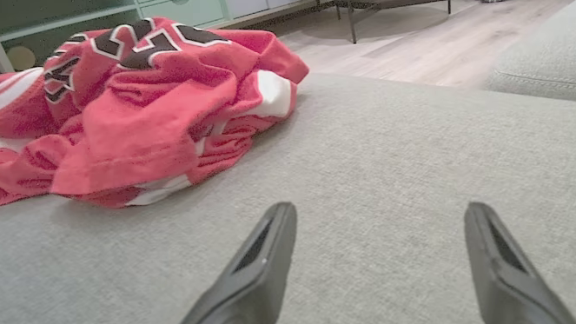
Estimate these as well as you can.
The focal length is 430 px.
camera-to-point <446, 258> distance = 7.0 inches
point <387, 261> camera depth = 7.3 inches
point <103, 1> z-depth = 81.4 inches
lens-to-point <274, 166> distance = 11.6 inches
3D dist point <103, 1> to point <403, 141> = 82.4 inches
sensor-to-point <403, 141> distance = 11.3 inches
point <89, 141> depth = 11.7 inches
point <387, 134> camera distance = 11.9 inches
